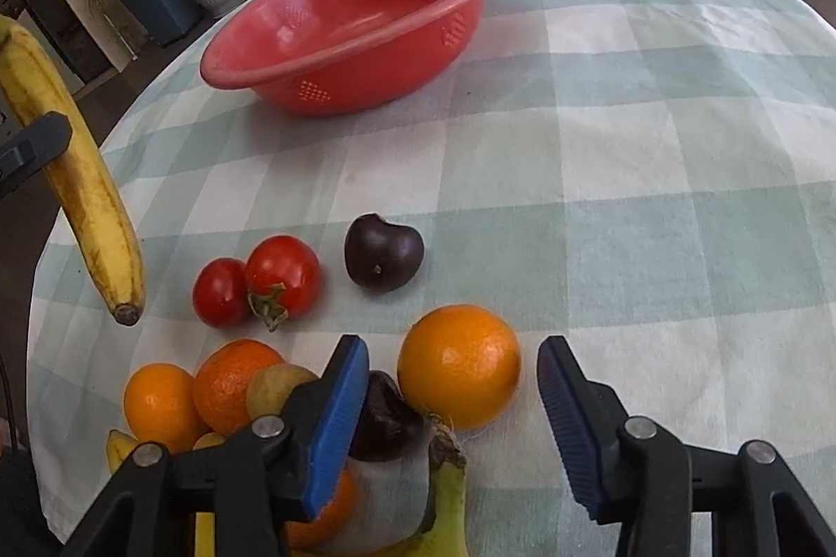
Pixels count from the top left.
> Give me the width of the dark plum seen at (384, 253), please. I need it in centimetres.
I'd put it at 3.0 centimetres.
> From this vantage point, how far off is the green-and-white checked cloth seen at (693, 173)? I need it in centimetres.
15.6 centimetres or so.
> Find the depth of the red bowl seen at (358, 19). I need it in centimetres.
It's 28.9 centimetres away.
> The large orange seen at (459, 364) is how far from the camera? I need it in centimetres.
Roughly 11.3 centimetres.
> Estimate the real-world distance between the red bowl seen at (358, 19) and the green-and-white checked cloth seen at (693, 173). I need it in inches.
It comes to 10.1 inches.
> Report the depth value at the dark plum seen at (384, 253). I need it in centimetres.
That's 15.2 centimetres.
